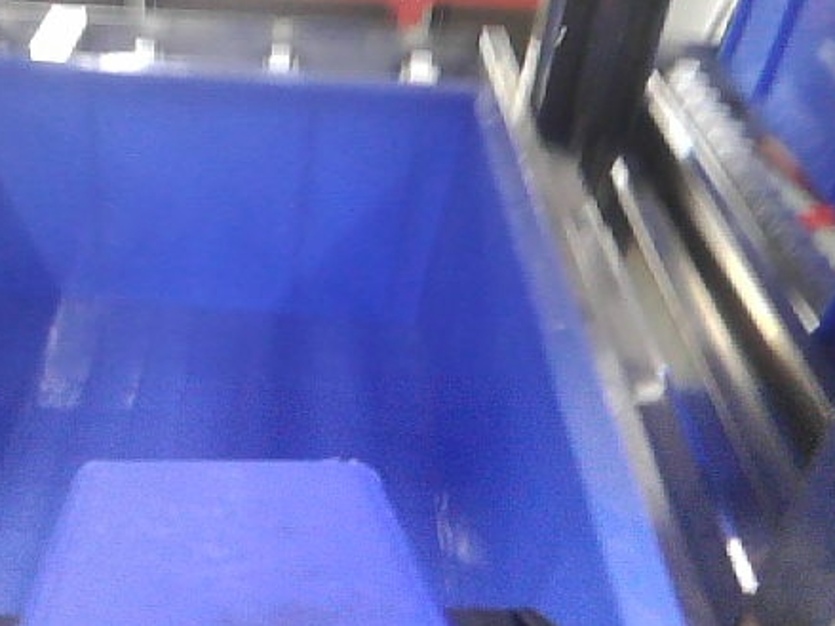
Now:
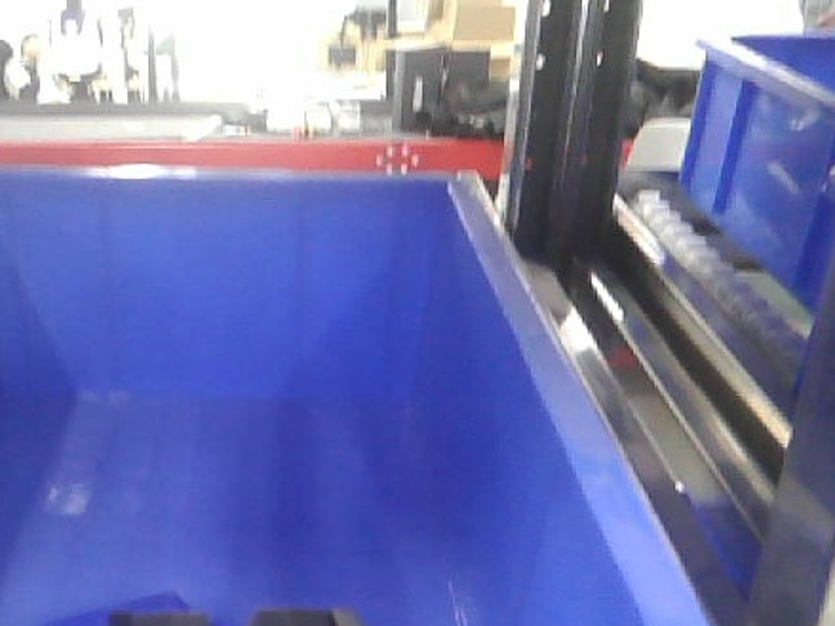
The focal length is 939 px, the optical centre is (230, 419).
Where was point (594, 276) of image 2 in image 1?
[617, 166]
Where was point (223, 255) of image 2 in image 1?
[222, 161]
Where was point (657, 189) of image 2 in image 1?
[696, 59]
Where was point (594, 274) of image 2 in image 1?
[618, 164]
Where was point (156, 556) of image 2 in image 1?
hidden
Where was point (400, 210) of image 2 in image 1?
[420, 121]
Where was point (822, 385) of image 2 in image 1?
out of view
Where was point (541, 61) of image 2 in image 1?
out of view
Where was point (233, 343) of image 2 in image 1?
[229, 254]
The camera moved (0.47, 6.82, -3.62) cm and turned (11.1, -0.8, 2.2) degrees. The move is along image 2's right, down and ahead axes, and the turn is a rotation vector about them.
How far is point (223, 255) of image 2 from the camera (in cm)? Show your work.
Match in image 1: (222, 161)
Lens distortion: small
Corrected for the turn = (222, 161) rotated by (-11.1, 0.8, -2.2) degrees = (229, 349)
Parallax in y = 349 - 255 = 94 px
Pixels from centre = 349 - 419 = -70 px
Depth = (focal length · move down - pixels from centre · move ahead) / parallax = (939 · 6.82 - (-70) · (-3.62)) / 94 = (6403.98 - 253.4) / 94 = 6150.58 / 94 = 65.4 cm
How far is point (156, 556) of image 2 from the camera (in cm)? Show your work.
Match in image 1: hidden, so can't triangulate
Estimated depth ≈ 54.8 cm
